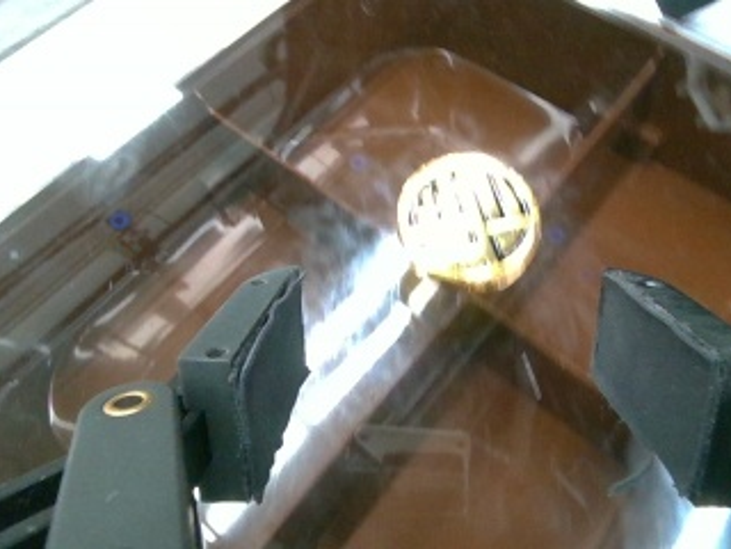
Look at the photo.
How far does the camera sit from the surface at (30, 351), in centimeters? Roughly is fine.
19 centimeters.
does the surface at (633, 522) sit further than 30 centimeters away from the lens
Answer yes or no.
No.
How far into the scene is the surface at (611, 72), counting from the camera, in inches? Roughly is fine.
8 inches.
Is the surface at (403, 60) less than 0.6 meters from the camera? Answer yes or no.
Yes.
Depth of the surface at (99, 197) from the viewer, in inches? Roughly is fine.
7 inches.
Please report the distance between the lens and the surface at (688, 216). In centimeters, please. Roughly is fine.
20 centimeters.
